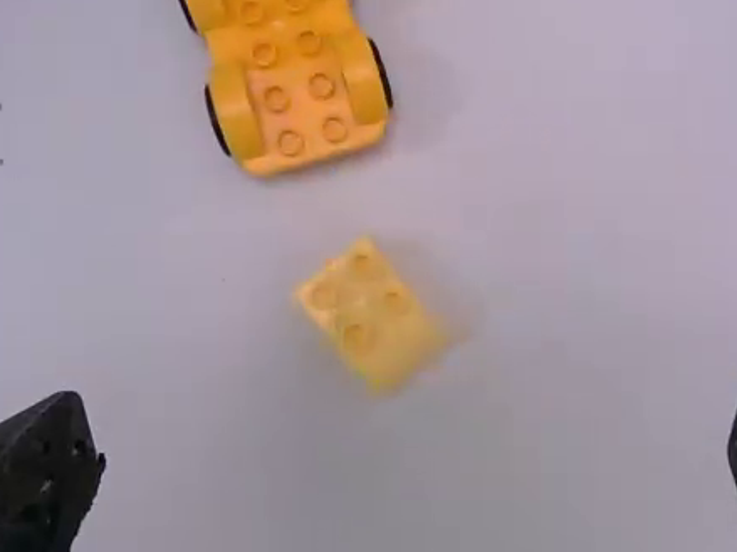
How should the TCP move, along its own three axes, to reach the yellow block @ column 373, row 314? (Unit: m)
left 0.013 / down 0.060 / forward 0.107
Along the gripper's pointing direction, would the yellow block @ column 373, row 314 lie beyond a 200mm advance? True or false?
false
